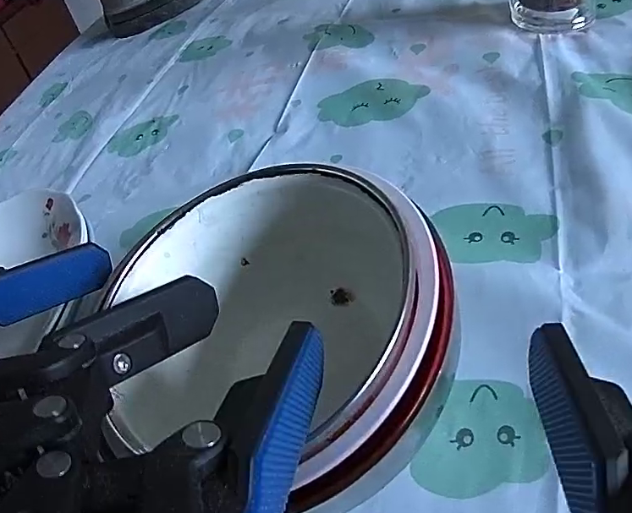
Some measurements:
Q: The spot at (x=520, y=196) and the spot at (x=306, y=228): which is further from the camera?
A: spot at (x=520, y=196)
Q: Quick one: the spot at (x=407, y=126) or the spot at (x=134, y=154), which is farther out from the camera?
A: spot at (x=134, y=154)
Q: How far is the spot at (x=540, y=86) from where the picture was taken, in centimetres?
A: 27.0
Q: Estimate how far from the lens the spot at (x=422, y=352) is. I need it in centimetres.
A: 12.0
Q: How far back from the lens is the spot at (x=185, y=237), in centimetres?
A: 18.6
